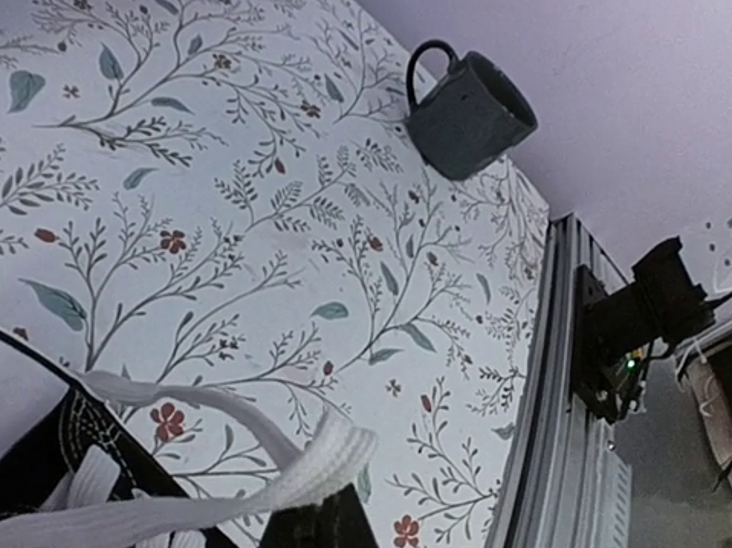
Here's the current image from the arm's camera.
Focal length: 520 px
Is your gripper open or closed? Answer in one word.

Closed

Next, the distance between the metal rail at pixel [552, 461] and the dark grey mug at pixel [469, 115]. I need it in cm. Return JSON.

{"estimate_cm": 27.8}

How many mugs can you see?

Just one.

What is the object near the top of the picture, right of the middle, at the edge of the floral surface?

It is a dark grey mug with a handle.

For my depth test, please say which of the metal rail at pixel [552, 461] and the spot at [605, 197] is the farther object. Return JSON.

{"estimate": "spot at [605, 197]"}

